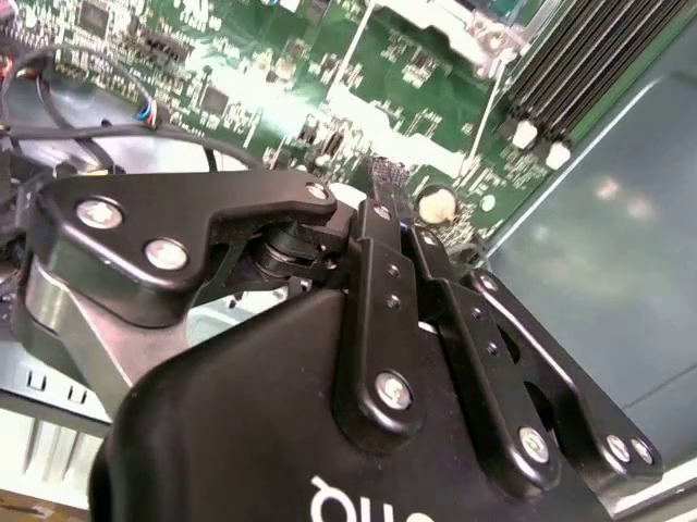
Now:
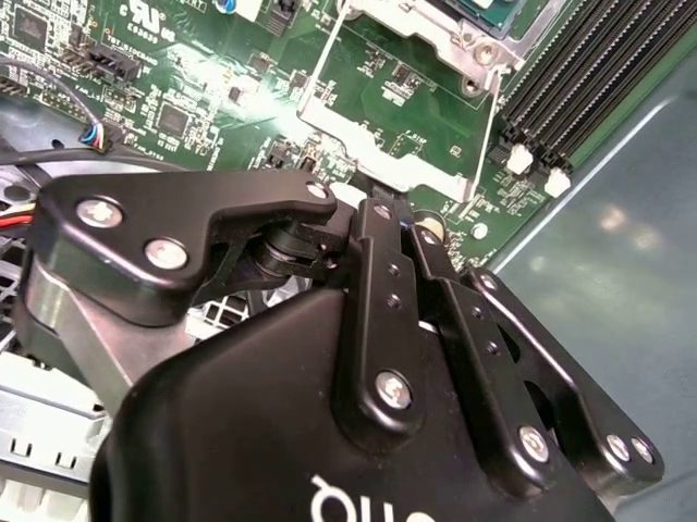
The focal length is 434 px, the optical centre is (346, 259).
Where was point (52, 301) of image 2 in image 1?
on the gripper
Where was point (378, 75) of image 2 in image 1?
[399, 60]
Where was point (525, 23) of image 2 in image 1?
[530, 13]
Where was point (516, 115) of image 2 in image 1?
[522, 95]
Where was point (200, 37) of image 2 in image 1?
[243, 25]
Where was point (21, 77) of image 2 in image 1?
[82, 62]
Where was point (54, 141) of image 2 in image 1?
[104, 121]
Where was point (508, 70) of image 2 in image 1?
[514, 54]
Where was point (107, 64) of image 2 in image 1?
[161, 49]
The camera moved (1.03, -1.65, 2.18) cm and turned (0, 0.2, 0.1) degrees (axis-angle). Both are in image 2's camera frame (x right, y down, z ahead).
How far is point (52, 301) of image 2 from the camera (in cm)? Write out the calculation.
In image 1: it moves with the camera, so can't triangulate
Depth: about 7.3 cm
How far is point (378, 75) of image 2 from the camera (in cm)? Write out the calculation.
In image 1: (399, 60)
Lens distortion: small
With the camera's turn undone = (399, 60) rotated by (0, -0.2, -0.1) degrees = (397, 60)
Disparity in x = 397 - 378 = 19 px
Pixels from centre = 397 - 346 = 51 px
Depth = (focal length * move right - pixels from centre * move ahead) / disparity = (434 * 1.03 - 51 * 2.18) / 19 = (447.02 - 111.18) / 19 = 335.84 / 19 = 17.7 cm
